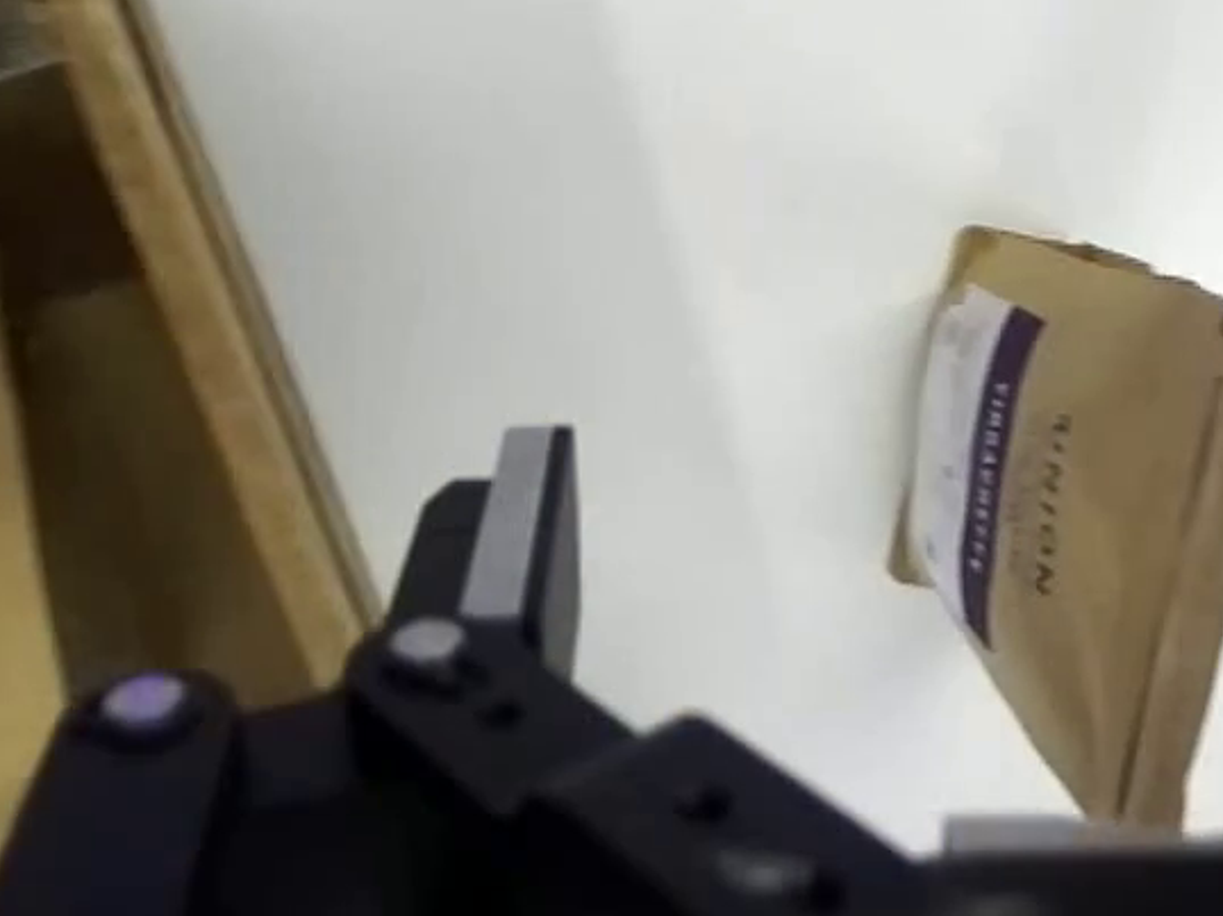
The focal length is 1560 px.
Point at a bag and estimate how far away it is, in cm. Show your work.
Position in the image: (1108, 380)
Edge pixels: (1019, 718), (1134, 262)
Size in the image = √((1134 − 1019)² + (718 − 262)²) = 470 px
Actual size ≈ 12.2 cm
Depth = focal length × actual size ÷ size in the image = 1560 × 12.2 ÷ 470 = 40.5 cm
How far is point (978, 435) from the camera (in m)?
0.437
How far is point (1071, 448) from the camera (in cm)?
38.2
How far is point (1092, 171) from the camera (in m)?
0.511
